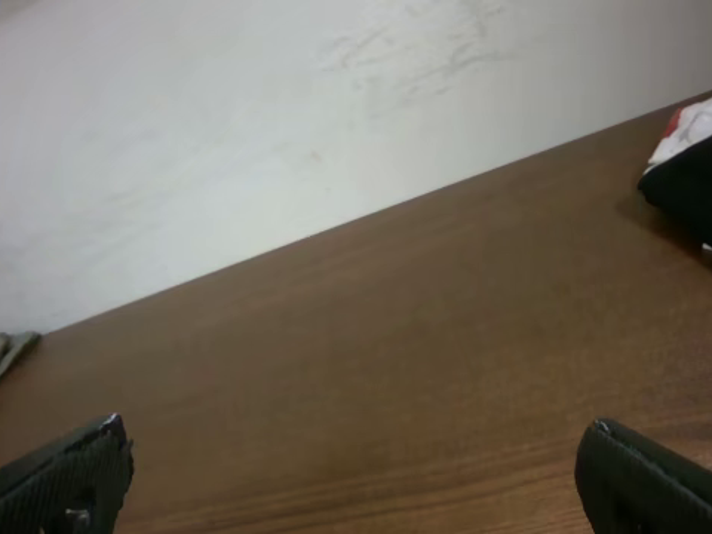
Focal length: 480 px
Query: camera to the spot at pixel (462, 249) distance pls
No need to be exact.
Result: around 0.47 m
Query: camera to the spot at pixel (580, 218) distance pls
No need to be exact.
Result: around 0.44 m
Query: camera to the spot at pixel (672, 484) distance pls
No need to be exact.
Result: around 0.07 m
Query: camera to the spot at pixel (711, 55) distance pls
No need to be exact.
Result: around 0.53 m
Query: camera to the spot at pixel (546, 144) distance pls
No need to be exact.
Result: around 0.58 m
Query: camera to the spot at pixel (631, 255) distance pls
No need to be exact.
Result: around 0.37 m
